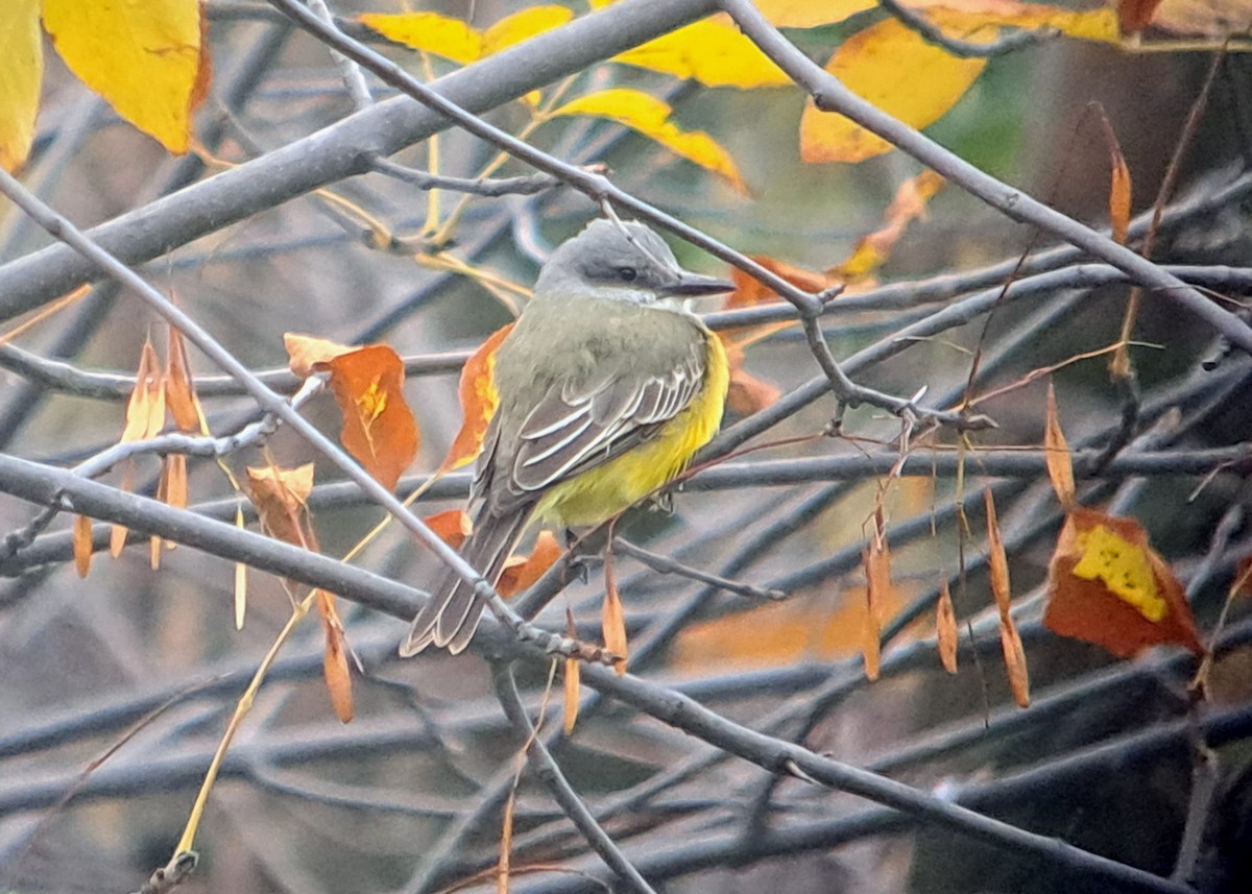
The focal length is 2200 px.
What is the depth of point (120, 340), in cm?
93.0
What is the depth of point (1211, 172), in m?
0.784
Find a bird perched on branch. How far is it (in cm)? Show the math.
Location: (587, 405)
Edges: (444, 645), (670, 250)
Apparent size = √((670 − 444)² + (645 − 250)²) = 455 px
Actual size ≈ 18.5 cm
Distance = focal length × actual size ÷ apparent size = 2200 × 18.5 ÷ 455 = 89.5 cm
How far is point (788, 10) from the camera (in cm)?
79.7
